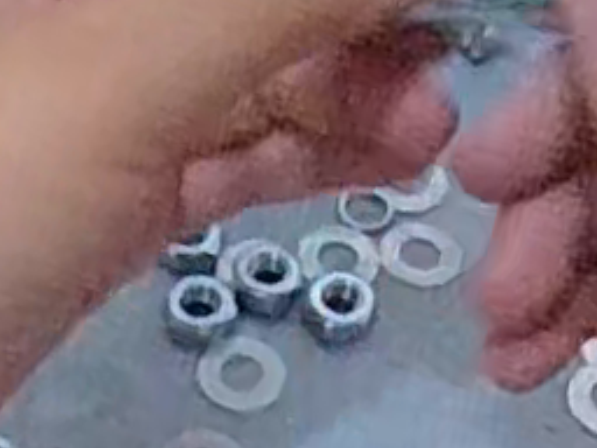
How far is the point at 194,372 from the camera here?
26.4 cm

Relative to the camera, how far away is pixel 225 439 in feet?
0.84

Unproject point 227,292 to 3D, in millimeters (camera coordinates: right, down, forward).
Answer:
(-14, 13, 274)

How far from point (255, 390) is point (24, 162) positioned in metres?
0.11

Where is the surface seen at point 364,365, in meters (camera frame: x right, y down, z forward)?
(0.013, 0.027, 0.268)

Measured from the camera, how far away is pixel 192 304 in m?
0.27

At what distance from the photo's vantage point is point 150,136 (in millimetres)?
163

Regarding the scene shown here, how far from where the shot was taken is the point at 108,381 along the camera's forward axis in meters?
0.26

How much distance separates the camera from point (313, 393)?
26.4 cm

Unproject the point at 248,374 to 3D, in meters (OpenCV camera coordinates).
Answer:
(-0.009, 0.028, 0.265)

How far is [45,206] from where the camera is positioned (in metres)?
0.16

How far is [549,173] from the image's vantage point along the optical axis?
0.18 m

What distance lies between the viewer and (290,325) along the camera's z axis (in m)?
0.27
